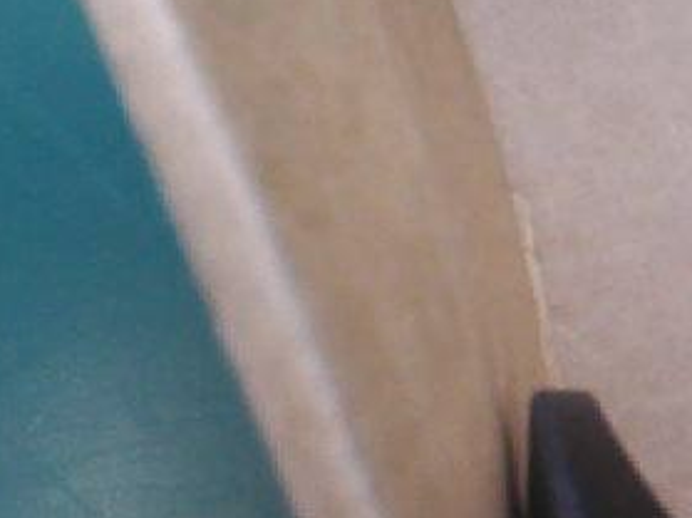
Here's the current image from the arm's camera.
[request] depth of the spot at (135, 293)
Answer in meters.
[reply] About 0.218 meters from the camera.
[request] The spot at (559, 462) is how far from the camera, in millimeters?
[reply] The spot at (559, 462) sits about 100 millimeters away.
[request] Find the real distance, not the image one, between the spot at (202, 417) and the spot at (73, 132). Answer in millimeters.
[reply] Around 54 millimeters.
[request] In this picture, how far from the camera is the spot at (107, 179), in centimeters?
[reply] Estimated at 21.6 centimeters.
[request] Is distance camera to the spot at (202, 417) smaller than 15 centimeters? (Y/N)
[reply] N
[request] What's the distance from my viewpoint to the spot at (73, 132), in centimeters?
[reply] The spot at (73, 132) sits about 21.6 centimeters away.
